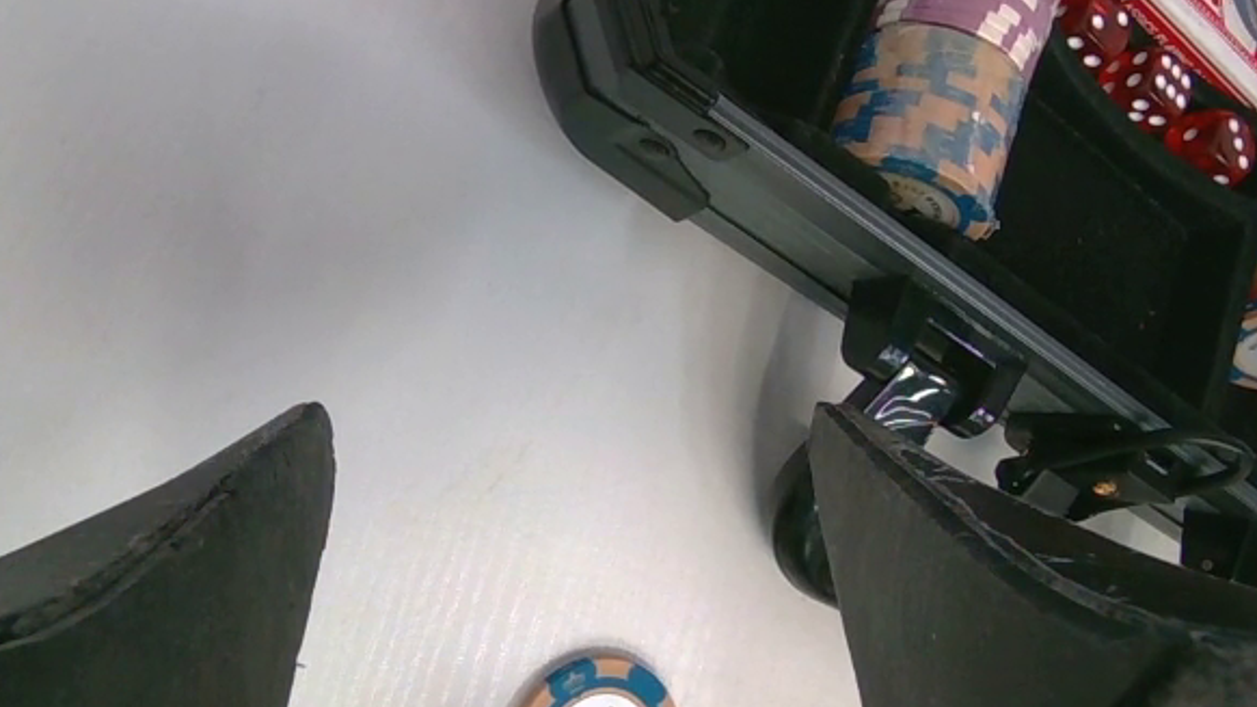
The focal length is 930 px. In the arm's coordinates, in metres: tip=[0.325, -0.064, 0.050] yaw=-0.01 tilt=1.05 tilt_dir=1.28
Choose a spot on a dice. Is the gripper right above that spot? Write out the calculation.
Dice: pixel (1154, 76)
Spot straight below the gripper: (479, 422)
Error right in the image ≈ 0.186 m
Error up in the image ≈ 0.093 m
Image right, in the arm's axes = (cos(yaw), sin(yaw)) = (cos(-0.01), sin(-0.01)) = (1.000, -0.010)
Image up, in the arm's axes = (-sin(yaw), cos(yaw)) = (0.010, 1.000)
Move = error right × image right + error up × image up = 0.186 × (1.000, -0.010) + 0.093 × (0.010, 1.000) = (0.187, 0.091) m
Target = tip + move = (0.325, -0.064) + (0.187, 0.091) = (0.512, 0.027) m
Length of the move = √(0.187² + 0.091²) = 0.208 m
Lined up (within 0.02 m)? 0.208 ≥ 0.02, so no
